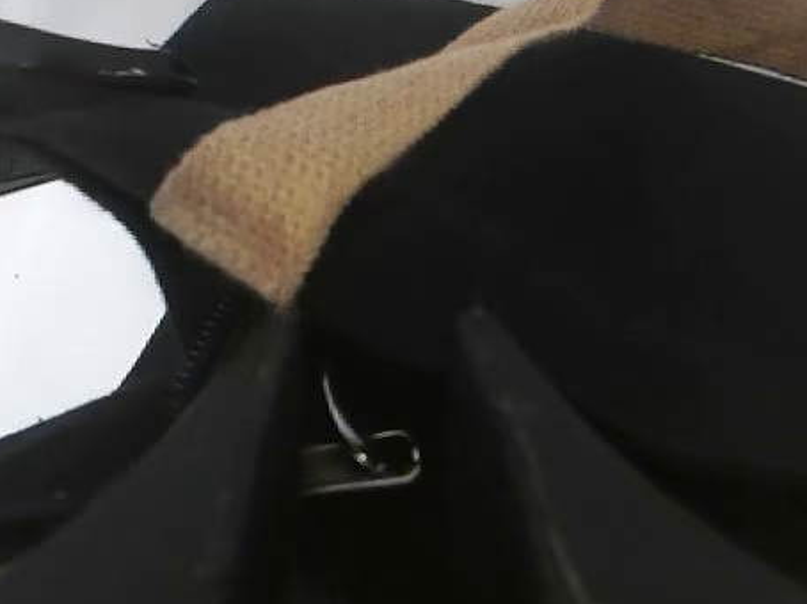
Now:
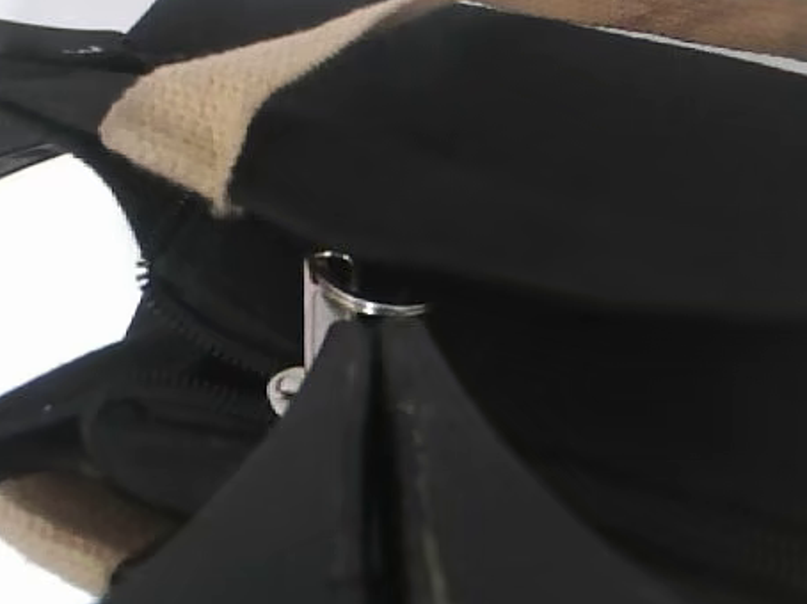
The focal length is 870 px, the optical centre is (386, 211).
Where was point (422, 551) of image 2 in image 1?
on the gripper
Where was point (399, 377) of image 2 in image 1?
on the gripper
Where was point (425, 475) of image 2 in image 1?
on the gripper
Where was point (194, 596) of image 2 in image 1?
on the gripper
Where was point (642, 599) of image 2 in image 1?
on the gripper
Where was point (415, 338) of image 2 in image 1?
on the gripper
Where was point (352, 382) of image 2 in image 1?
on the gripper
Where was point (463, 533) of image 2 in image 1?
on the gripper
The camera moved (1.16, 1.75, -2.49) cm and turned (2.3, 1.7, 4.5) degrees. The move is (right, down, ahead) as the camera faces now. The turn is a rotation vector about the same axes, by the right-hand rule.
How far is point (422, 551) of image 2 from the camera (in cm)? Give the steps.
Same point in image 1: it moves with the camera, so can't triangulate
Estimated depth: about 6.9 cm
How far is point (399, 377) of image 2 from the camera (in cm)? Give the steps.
Same point in image 1: it moves with the camera, so can't triangulate
Estimated depth: about 10.0 cm
